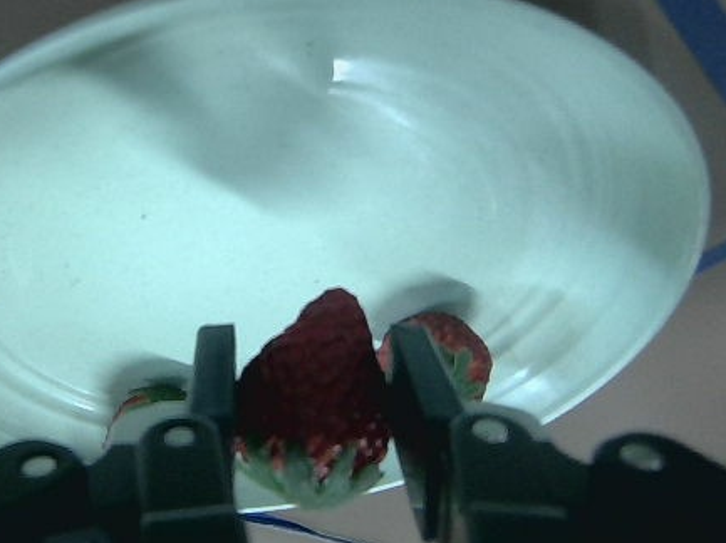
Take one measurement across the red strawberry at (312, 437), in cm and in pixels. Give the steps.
Actual span ≈ 3.4 cm
Endpoints: (301, 314), (319, 507)
Span in the image = √((319 - 301)² + (507 - 314)²) = 194 px
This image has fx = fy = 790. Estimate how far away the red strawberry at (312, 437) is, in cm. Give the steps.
Depth = focal length · actual span / span in the image = 790 · 3.4 / 194 = 13.8 cm
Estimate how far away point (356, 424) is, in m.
0.133
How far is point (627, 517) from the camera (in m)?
0.098
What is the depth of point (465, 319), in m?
0.222
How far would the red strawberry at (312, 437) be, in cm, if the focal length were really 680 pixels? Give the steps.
Depth = focal length · actual span / span in the image = 680 · 3.4 / 194 = 11.9 cm
